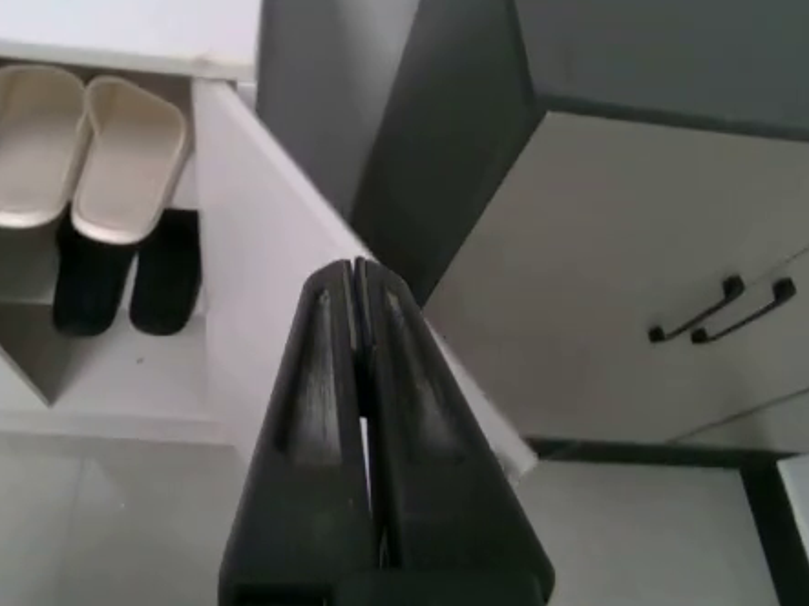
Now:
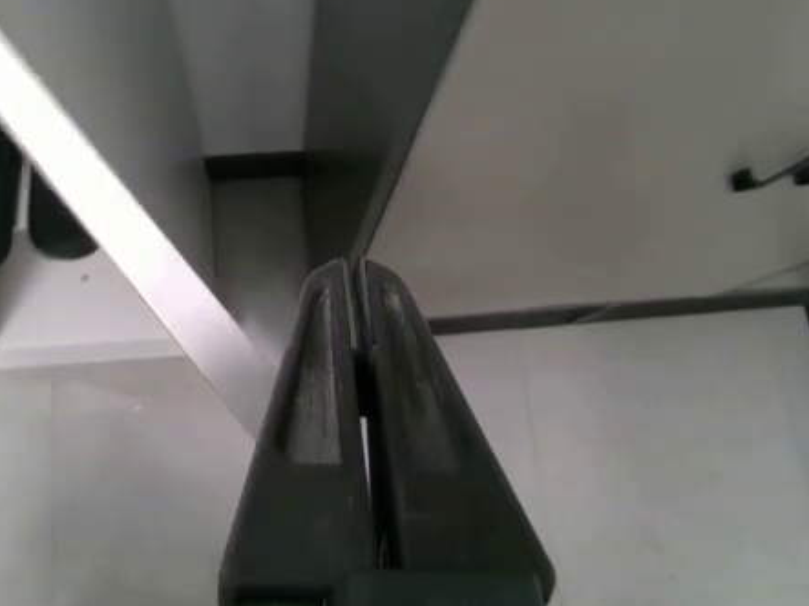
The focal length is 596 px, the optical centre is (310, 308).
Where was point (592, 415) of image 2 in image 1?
[556, 547]
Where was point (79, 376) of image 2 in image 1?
[109, 450]
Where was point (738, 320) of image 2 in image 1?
[685, 479]
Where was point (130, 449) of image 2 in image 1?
[142, 523]
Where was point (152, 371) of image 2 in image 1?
[175, 454]
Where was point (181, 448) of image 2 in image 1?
[189, 528]
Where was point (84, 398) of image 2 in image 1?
[110, 470]
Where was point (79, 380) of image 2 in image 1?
[109, 453]
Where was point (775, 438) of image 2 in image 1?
[718, 592]
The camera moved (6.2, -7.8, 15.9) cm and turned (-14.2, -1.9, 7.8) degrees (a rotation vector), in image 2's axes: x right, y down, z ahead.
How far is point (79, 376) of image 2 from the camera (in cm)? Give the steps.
In image 1: (109, 450)
Lens distortion: small
Corrected for the turn = (109, 450) rotated by (14.2, 1.9, -7.8) degrees = (147, 323)
Disparity in x = 147 − 79 = 68 px
Pixels from centre = 147 − 310 = -163 px
Depth = (focal length × move right − pixels from centre × move ahead) ÷ disparity = (596 × 6.2 − (-163) × 15.9) ÷ 68 = (3695.2 − (-2591.7)) ÷ 68 = 6286.9 ÷ 68 = 92.5 cm
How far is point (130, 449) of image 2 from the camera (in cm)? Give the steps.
In image 1: (142, 523)
Lens distortion: small
Corrected for the turn = (142, 523) rotated by (14.2, 1.9, -7.8) degrees = (191, 384)
Disparity in y = 384 − 449 = -65 px
Pixels from centre = 384 − 308 = 76 px
Depth = (focal length × move down − pixels from centre × move ahead) ÷ disparity = (596 × (-7.8) − 76 × 15.9) ÷ (-65) = (-4648.8 − 1208.4) ÷ (-65) = -5857.2 ÷ (-65) = 90.1 cm
